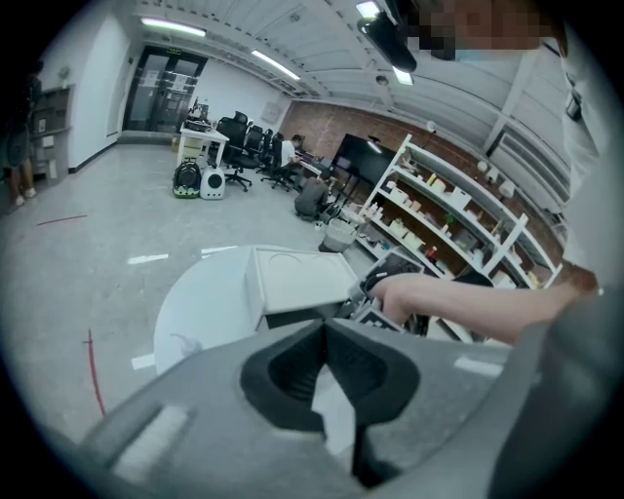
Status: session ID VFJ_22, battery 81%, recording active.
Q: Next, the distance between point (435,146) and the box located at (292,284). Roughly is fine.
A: 332 cm
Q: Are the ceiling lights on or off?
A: The ceiling lights are on.
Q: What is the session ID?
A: The session ID is VFJ_22.
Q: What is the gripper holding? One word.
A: Nothing
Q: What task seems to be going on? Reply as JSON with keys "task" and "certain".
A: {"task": "a person handling a device beside a white box-like object on a round table", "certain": false}
